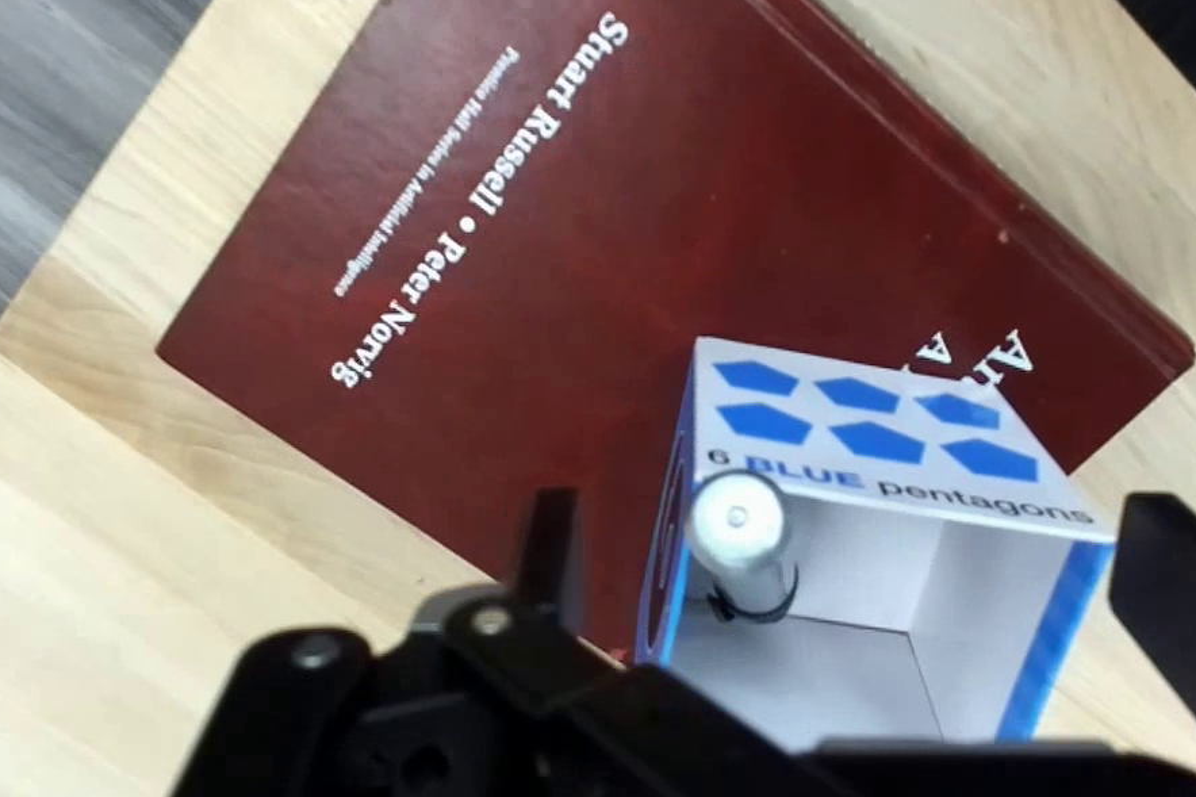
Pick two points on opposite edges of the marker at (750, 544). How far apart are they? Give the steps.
True size ≈ 1.8 cm
Endpoints: (692, 552), (789, 540)
Size in pixels = √((789 - 692)² + (552 - 540)²) = 98 px
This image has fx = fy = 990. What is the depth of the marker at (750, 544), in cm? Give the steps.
Distance from the camera = focal length · true size / size in pixels = 990 · 1.8 / 98 = 18.2 cm
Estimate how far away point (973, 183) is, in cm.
27.1
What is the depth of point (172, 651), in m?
0.379
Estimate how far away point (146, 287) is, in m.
0.326
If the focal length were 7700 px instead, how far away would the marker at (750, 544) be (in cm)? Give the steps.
Distance from the camera = focal length · true size / size in pixels = 7700 · 1.8 / 98 = 141.4 cm
